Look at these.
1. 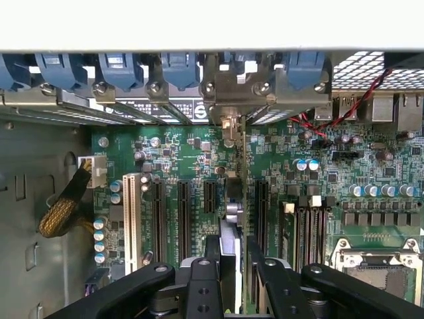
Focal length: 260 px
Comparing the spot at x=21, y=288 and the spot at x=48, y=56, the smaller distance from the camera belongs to the spot at x=48, y=56.
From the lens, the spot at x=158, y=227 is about 21.0 cm away.
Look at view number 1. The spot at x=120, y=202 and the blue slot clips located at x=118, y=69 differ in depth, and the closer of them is the blue slot clips located at x=118, y=69.
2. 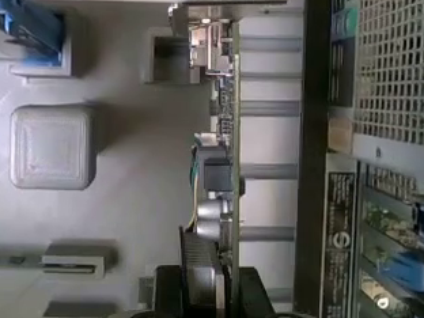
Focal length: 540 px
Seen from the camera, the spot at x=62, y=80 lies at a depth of 31.7 cm.
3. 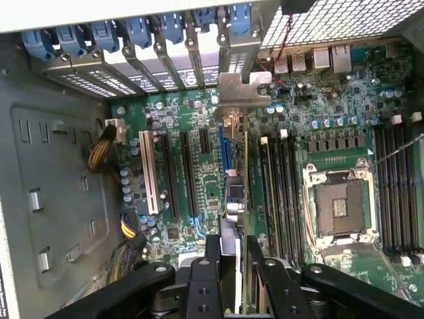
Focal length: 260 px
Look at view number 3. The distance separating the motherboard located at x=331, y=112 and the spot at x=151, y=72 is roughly 18.8 cm.
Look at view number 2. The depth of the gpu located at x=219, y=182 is 14.5 cm.
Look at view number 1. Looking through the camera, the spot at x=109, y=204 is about 21.1 cm away.
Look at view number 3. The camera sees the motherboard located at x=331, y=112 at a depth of 27.4 cm.
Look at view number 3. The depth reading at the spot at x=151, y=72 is 20.3 cm.
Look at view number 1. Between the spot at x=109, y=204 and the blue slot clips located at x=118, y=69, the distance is 15.2 cm.
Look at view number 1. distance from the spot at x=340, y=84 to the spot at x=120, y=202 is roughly 17.7 cm
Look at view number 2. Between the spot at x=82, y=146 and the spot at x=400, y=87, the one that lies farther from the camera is the spot at x=400, y=87.
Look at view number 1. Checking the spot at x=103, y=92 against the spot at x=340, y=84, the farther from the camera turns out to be the spot at x=340, y=84.
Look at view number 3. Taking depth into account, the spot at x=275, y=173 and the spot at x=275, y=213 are 4.3 cm apart.
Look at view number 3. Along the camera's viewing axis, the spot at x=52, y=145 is 18.4 cm out.
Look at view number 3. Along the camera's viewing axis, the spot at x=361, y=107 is 27.3 cm out.
